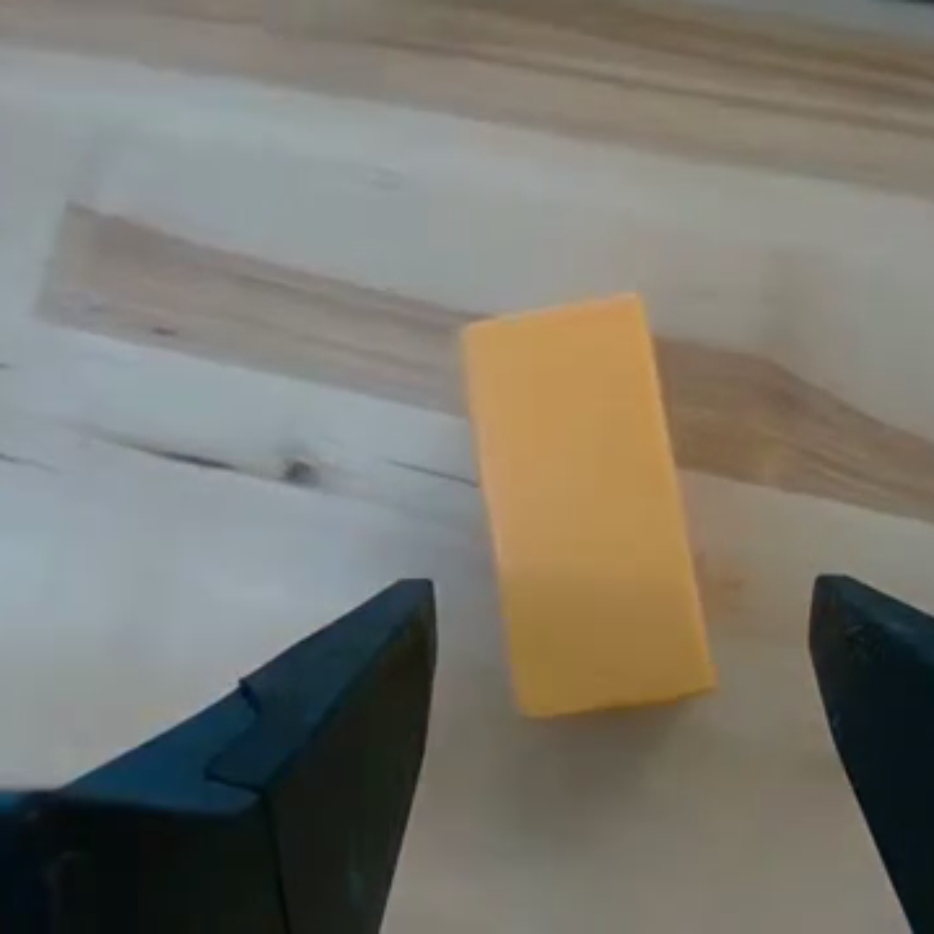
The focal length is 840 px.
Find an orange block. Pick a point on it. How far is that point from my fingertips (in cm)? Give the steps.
Where the fingertips would meet: pixel (636, 622), depth ≈ 11.0 cm
Orange block: pixel (585, 502), depth ≈ 12.5 cm
Ahead = object depth - fingertip depth = 12.5 - 11.0 = 1.5 cm
Right of the fingertips ≈ -0.6 cm
Down from the fingertips ≈ -1.5 cm
Straight-line distance = √(ahead² + right² + down²) = √(1.5² + (-0.6)² + (-1.5)²) = 2.2 cm
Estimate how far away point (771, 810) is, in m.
0.147
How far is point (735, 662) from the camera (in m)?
0.150
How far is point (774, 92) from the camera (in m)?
0.159
